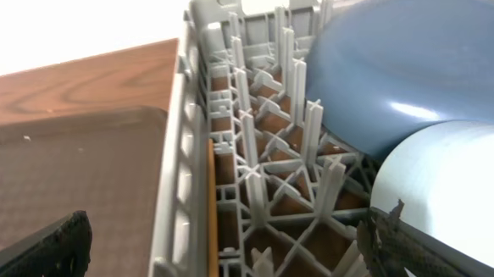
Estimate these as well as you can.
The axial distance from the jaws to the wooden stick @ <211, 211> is 118 millimetres.
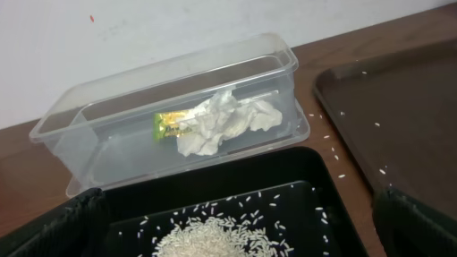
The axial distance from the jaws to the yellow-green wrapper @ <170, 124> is 230 millimetres.
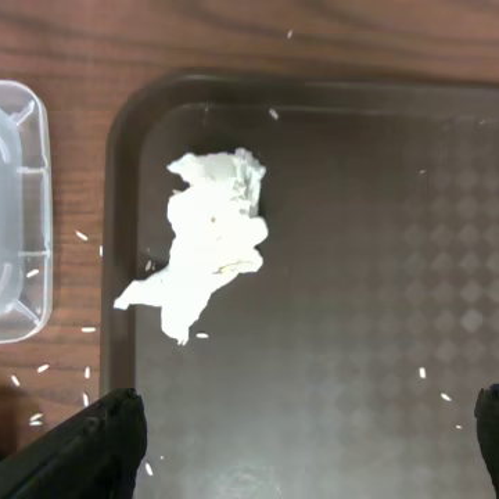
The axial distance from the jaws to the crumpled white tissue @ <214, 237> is 135 millimetres.
